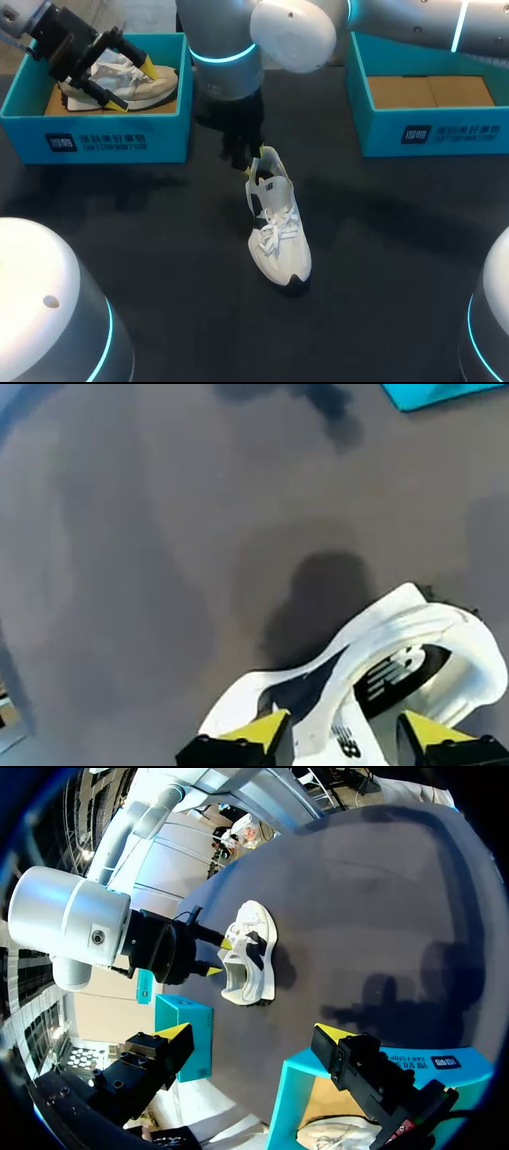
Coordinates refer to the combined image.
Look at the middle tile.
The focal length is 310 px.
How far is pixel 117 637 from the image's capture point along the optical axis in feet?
0.959

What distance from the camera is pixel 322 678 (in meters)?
0.184

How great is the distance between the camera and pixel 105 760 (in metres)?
0.310

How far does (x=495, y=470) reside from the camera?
209mm

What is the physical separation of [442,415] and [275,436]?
0.153 metres

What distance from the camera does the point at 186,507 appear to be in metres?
0.272

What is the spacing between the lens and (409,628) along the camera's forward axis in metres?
0.163

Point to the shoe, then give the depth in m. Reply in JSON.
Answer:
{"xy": [362, 652], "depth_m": 0.170}

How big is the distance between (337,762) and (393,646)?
0.247 feet

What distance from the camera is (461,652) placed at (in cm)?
13.4

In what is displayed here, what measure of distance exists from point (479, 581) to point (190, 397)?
32.5cm

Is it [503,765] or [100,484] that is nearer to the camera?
[503,765]

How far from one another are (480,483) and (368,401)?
0.127 metres

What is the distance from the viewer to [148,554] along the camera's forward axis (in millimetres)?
281

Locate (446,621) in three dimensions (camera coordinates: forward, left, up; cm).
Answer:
(15.3, -11.0, -2.6)

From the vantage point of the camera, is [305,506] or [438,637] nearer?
[438,637]

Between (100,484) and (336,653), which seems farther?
(100,484)

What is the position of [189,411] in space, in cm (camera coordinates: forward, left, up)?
(27.2, 7.4, 15.8)
